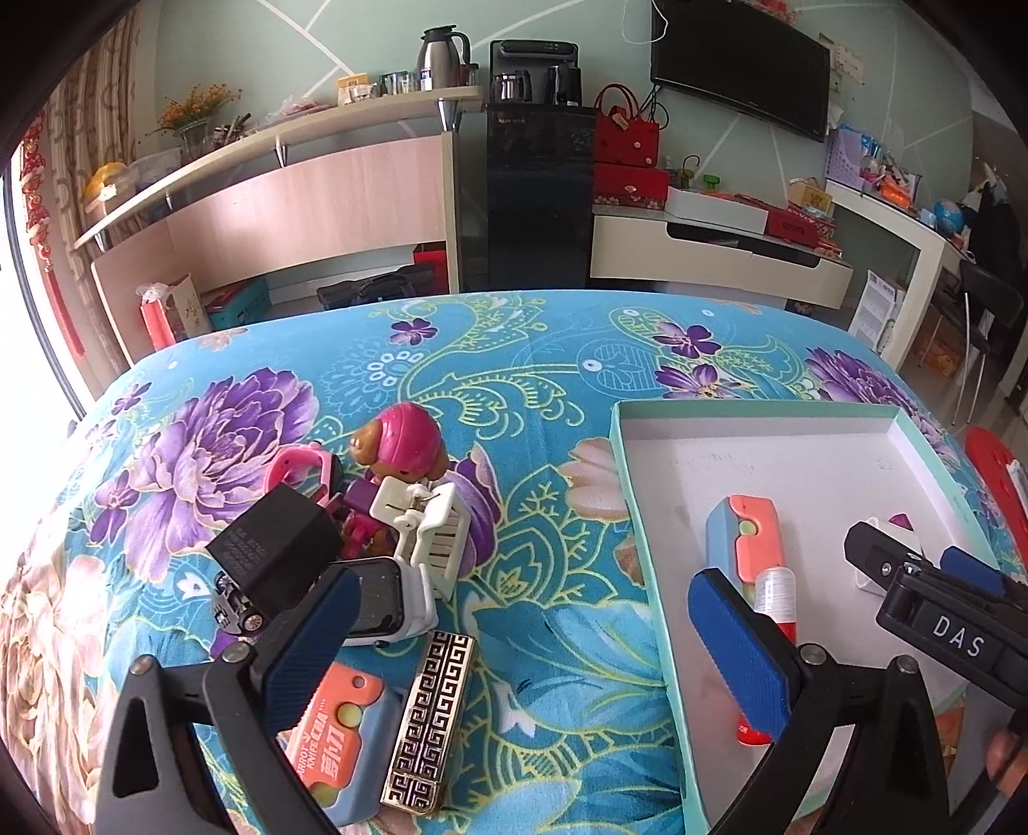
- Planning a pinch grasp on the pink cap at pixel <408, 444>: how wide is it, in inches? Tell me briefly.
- The real width of the pink cap at pixel <408, 444> is roughly 1.1 in.
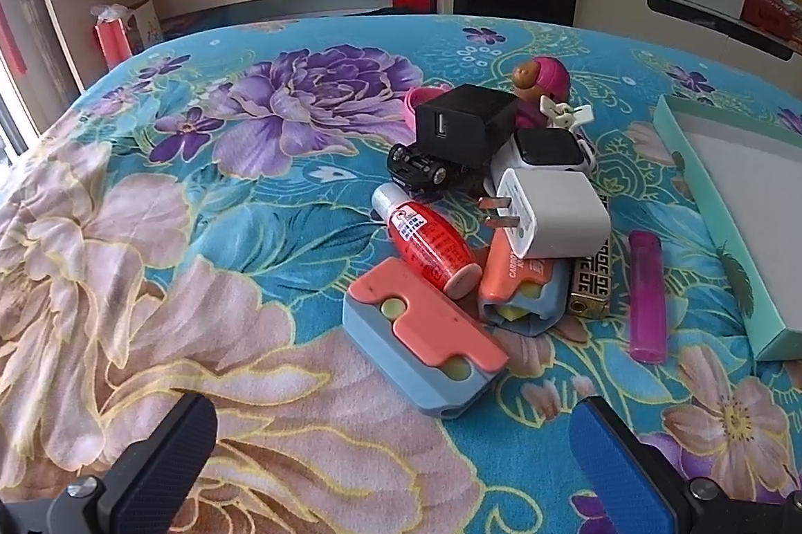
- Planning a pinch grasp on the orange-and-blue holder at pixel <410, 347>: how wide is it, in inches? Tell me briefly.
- The real width of the orange-and-blue holder at pixel <410, 347> is roughly 1.6 in.
